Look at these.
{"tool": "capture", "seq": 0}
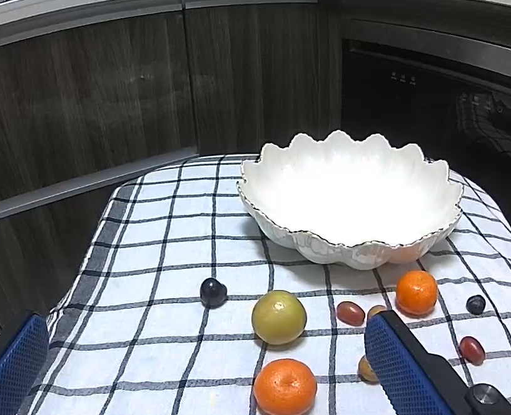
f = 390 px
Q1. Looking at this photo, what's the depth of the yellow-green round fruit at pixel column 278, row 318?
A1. Maybe 31.3cm.

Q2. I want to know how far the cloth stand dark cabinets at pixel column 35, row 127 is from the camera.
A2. 64.6cm.

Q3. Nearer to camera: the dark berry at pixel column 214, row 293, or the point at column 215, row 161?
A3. The dark berry at pixel column 214, row 293, by the look of it.

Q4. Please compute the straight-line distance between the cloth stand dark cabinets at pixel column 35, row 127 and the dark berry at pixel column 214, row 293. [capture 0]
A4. That's roughly 53.1cm.

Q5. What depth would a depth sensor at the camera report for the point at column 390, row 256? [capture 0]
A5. The camera is 36.7cm from the point at column 390, row 256.

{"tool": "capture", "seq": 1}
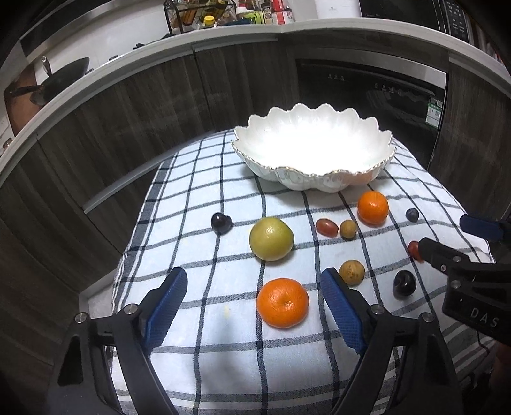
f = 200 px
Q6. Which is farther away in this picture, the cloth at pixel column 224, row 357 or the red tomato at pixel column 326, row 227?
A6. The red tomato, it's more distant.

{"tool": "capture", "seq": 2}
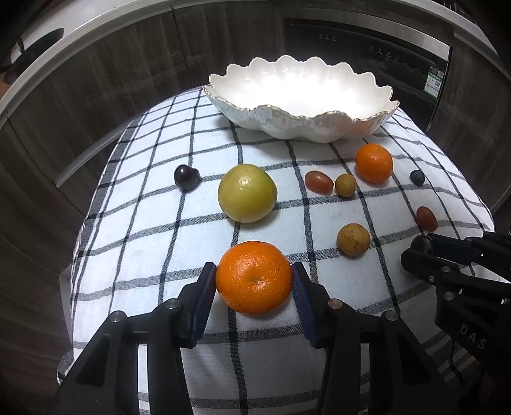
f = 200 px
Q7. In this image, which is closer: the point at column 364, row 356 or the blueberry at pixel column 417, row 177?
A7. The point at column 364, row 356 is closer to the camera.

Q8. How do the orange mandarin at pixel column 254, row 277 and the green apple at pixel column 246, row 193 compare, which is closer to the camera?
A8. That would be the orange mandarin.

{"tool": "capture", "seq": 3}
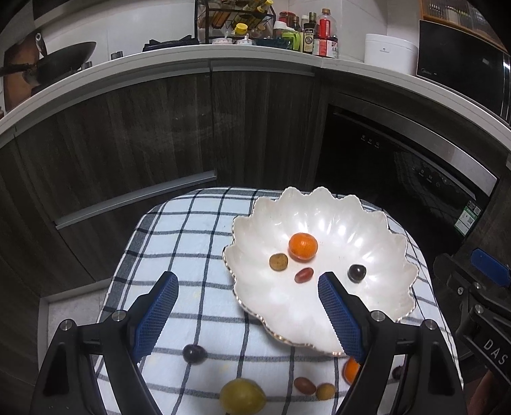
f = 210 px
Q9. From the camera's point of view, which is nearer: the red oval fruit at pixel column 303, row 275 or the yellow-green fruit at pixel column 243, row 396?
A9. The yellow-green fruit is in front.

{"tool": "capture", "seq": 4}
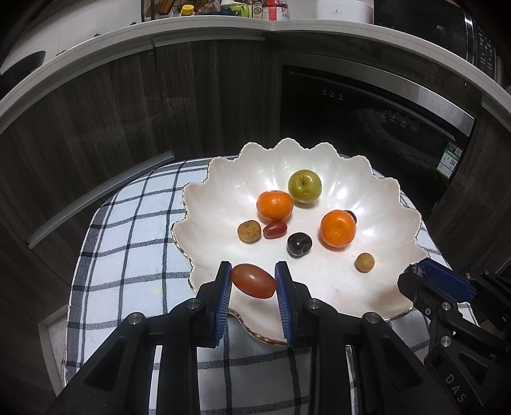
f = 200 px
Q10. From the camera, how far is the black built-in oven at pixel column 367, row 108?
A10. 40.9cm or so.

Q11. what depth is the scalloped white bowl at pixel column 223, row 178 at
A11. Maybe 26.2cm.

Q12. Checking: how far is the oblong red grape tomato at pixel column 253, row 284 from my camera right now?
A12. 10.7cm, roughly.

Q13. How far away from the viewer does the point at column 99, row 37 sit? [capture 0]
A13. It's roughly 63.9cm from the lens.

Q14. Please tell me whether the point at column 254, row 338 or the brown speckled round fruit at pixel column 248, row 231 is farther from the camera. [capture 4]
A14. The brown speckled round fruit at pixel column 248, row 231, I'd say.

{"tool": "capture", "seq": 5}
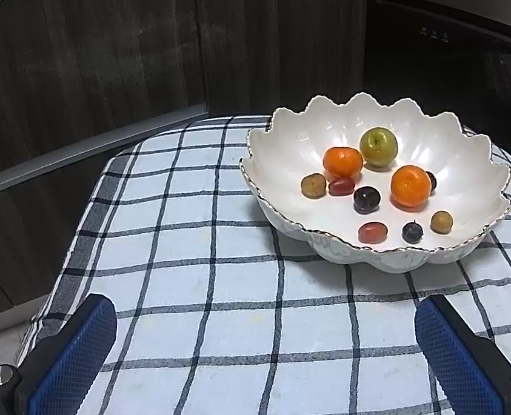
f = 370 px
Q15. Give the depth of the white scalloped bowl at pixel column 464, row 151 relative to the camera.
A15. The depth is 39.4cm.

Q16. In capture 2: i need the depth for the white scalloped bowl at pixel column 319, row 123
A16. Somewhere near 16.5cm.

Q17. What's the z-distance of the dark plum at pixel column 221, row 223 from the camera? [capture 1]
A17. The camera is 25.2cm from the dark plum at pixel column 221, row 223.

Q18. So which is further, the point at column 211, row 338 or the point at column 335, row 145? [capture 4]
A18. My answer is the point at column 335, row 145.

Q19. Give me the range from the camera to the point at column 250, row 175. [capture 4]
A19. Around 28.4cm.

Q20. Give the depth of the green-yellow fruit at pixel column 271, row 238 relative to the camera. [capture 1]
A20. I'd say 19.6cm.

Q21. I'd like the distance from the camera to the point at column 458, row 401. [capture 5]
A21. Close to 7.5cm.

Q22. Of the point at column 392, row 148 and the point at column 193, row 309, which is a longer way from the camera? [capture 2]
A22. The point at column 392, row 148 is further away.

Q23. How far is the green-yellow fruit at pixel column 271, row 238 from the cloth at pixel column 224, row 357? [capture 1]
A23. About 13.0cm, straight-line.

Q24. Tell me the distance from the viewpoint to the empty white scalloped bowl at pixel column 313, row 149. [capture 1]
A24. About 36.4cm.

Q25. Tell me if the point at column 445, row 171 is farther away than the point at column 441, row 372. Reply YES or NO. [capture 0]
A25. YES

